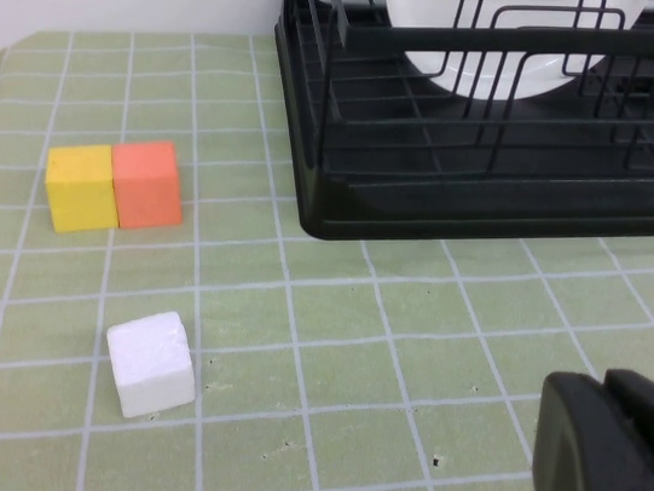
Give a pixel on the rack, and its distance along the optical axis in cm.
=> column 437, row 200, 45 centimeters
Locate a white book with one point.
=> I'd need a view that shows the white book, and this one doesn't.
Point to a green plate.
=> I don't see a green plate.
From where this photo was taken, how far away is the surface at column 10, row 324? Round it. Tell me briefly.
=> 39 centimeters, roughly.
